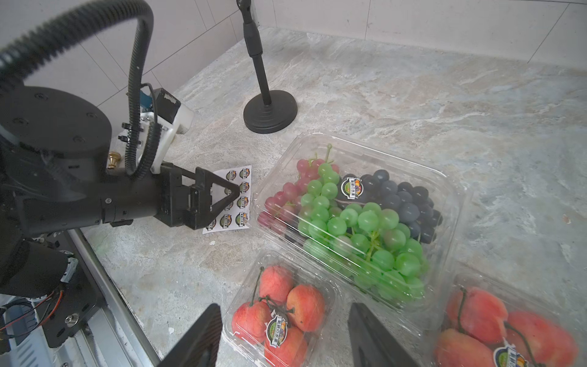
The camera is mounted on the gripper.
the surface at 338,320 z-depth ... 0.232 meters
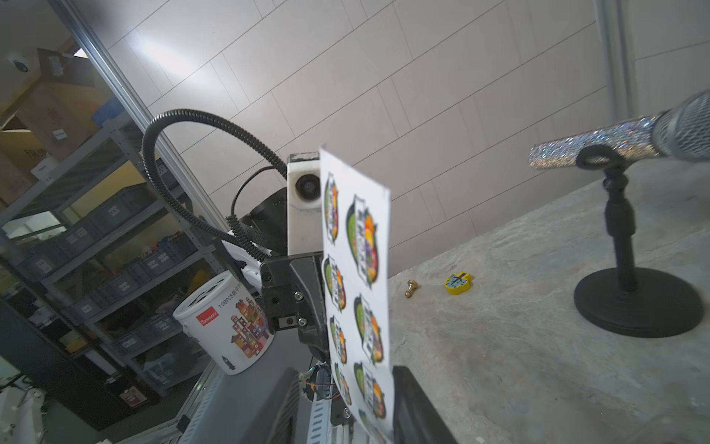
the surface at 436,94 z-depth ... 0.606 meters
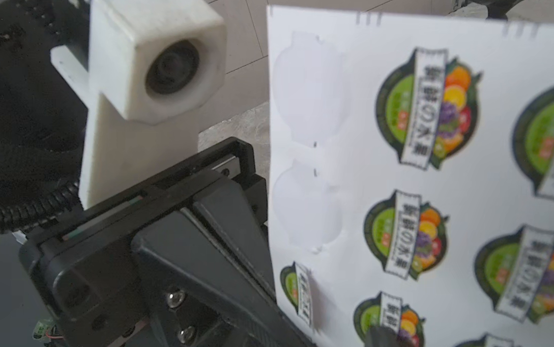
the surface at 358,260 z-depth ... 0.086 meters
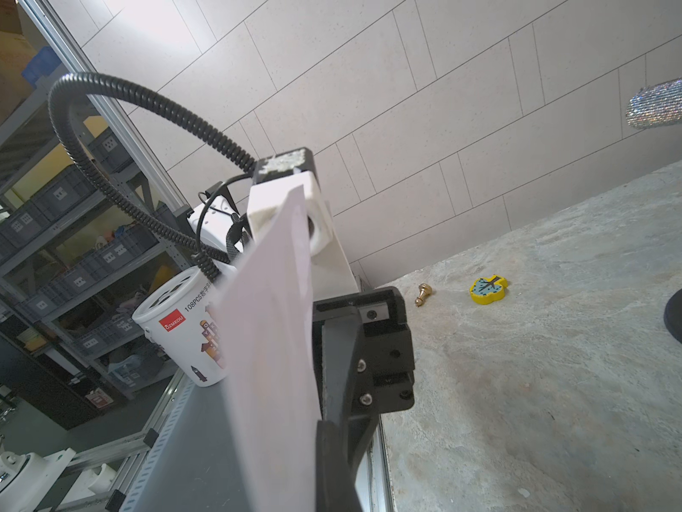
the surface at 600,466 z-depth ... 0.279 meters
